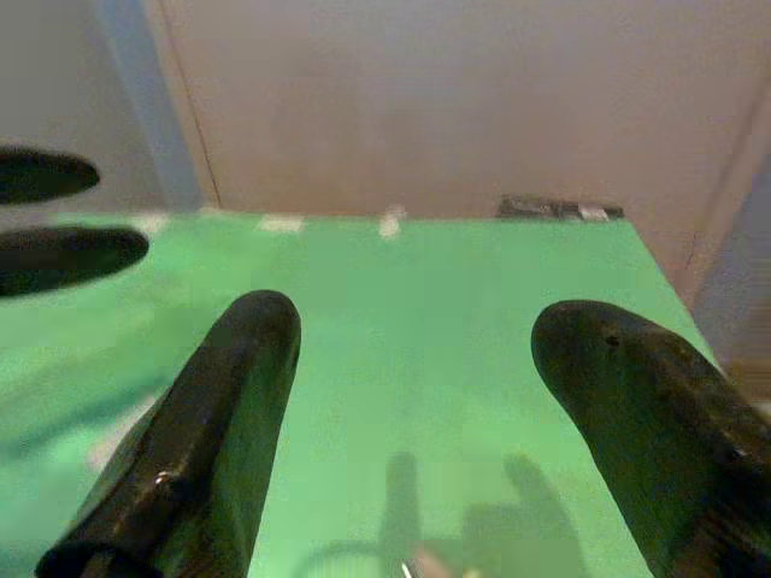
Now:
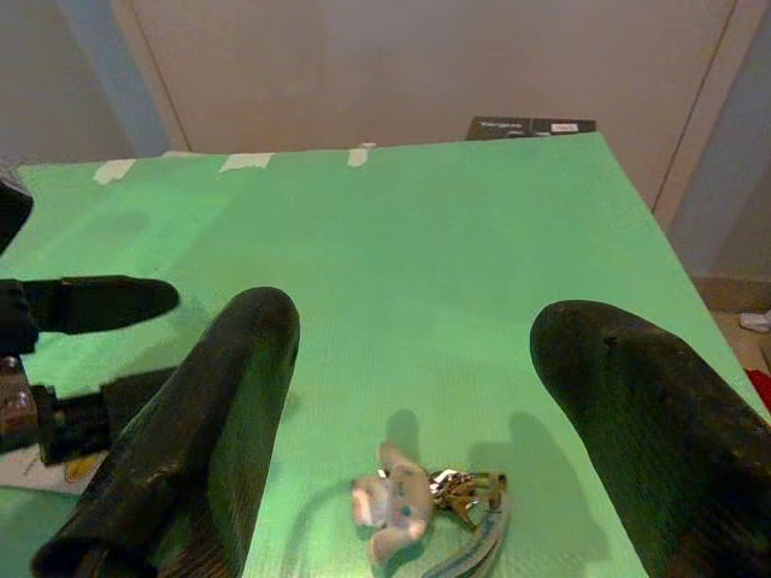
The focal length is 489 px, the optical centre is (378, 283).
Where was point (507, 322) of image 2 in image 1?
[540, 414]
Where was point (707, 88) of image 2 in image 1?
[730, 183]
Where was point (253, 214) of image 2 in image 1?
[282, 278]
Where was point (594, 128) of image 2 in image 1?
[622, 214]
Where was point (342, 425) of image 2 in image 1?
[365, 516]
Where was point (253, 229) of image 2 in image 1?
hidden
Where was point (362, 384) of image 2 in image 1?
[387, 471]
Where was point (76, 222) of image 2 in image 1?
hidden
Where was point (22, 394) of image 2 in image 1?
moved
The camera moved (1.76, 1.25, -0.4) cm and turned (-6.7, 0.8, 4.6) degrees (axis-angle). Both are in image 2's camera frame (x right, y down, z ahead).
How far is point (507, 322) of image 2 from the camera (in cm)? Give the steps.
In image 1: (540, 414)
Lens distortion: small
Corrected for the turn = (540, 414) rotated by (6.7, -0.8, -4.6) degrees = (536, 341)
Parallax in x = 536 - 507 = 29 px
Pixels from centre = 536 - 378 = 158 px
Depth = (focal length * move right - pixels from centre * move ahead) / parallax = (489 * 1.76 - 158 * (-0.4)) / 29 = (860.64 - (-63.2)) / 29 = 923.84 / 29 = 31.9 cm
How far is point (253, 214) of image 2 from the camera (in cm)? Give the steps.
In image 1: (282, 278)
Lens distortion: small
Corrected for the turn = (282, 278) rotated by (6.7, -0.8, -4.6) degrees = (272, 229)
Parallax in x = 272 - 253 = 19 px
Pixels from centre = 272 - 378 = -106 px
Depth = (focal length * move right - pixels from centre * move ahead) / parallax = (489 * 1.76 - (-106) * (-0.4)) / 19 = (860.64 - 42.4) / 19 = 818.24 / 19 = 43.1 cm
